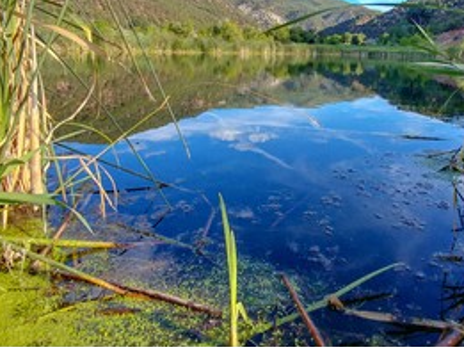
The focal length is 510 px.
From the lens, the dead stick in water at (143, 294) is about 1.98 meters away.
